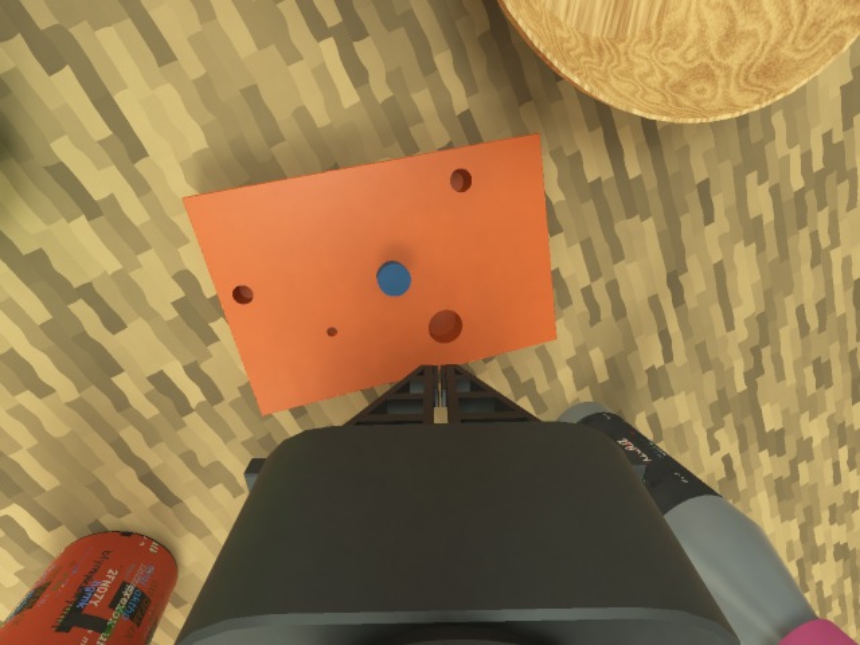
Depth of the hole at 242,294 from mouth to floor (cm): 1.3
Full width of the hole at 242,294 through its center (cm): 1.0
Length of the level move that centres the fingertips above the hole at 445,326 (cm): 2.2
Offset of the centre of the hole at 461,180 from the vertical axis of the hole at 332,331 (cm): 10.1
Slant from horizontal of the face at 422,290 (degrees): 0
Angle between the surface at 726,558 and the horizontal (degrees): 67
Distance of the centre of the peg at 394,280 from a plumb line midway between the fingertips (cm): 2.4
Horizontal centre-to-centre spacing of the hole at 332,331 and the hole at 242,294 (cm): 4.6
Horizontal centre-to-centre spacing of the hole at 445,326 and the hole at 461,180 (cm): 7.6
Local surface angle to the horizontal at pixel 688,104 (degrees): 57
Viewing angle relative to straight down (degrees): 20
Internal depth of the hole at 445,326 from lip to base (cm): 1.5
